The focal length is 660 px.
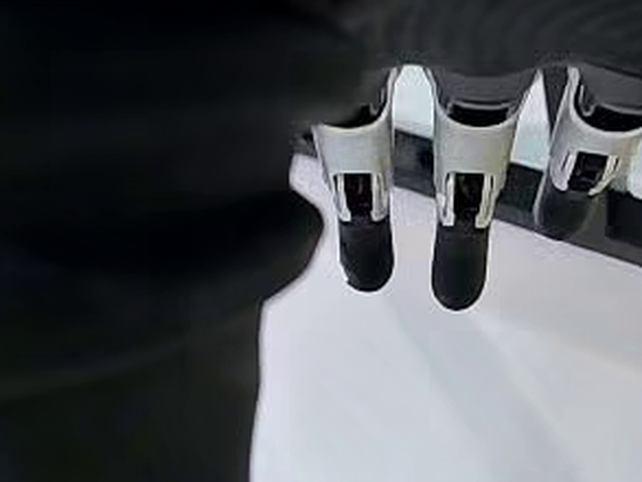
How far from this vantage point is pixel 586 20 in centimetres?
7.2

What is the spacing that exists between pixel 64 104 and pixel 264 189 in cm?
1.6

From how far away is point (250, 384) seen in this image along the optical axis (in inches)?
2.40

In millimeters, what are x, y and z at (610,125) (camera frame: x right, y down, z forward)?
(52, -21, 115)

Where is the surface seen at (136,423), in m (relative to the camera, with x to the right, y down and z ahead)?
(-0.014, 0.014, 0.052)

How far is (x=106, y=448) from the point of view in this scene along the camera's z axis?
0.169 feet

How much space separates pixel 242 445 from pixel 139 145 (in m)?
0.029

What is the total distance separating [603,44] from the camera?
3.00 inches

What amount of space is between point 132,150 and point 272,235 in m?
0.013

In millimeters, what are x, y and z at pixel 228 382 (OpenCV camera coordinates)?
(-8, 12, 57)

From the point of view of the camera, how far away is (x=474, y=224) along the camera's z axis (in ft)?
0.486

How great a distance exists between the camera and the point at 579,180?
13.9 centimetres

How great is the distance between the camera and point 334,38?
5.4 centimetres

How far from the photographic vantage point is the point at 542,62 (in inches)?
3.12

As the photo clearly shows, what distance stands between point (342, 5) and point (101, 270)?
27 millimetres

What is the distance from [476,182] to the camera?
0.140m
